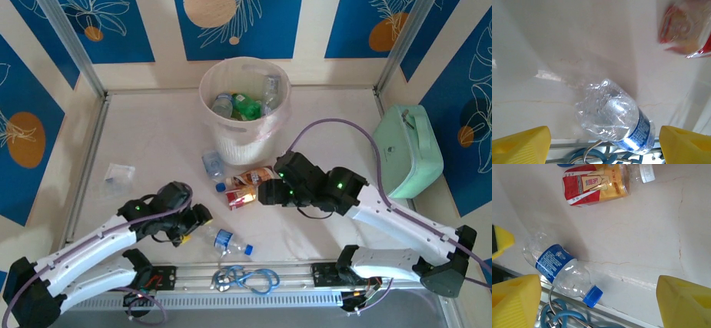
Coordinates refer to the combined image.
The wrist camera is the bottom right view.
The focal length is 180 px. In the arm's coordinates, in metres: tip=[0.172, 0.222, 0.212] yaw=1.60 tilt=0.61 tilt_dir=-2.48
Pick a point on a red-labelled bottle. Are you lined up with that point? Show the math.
Red-labelled bottle: pixel (596, 183)
Going straight down, the gripper lands at: (648, 243)
Offset right in the image ~ -0.062 m
Offset up in the image ~ 0.086 m
Image right, in the arm's axes = (cos(yaw), sin(yaw)) = (cos(1.60), sin(1.60)) = (-0.029, 1.000)
Image up, in the arm's axes = (-sin(yaw), cos(yaw)) = (-1.000, -0.029)
Move = offset right * image right + offset up * image up = -0.062 * (-0.029, 1.000) + 0.086 * (-1.000, -0.029) = (-0.084, -0.064) m
New position = tip + move = (0.172, 0.222) + (-0.084, -0.064) = (0.088, 0.158) m
Length of the move = sqrt((-0.084)**2 + (-0.064)**2) = 0.106 m
Lined up (within 0.02 m)? 0.106 >= 0.02, so no
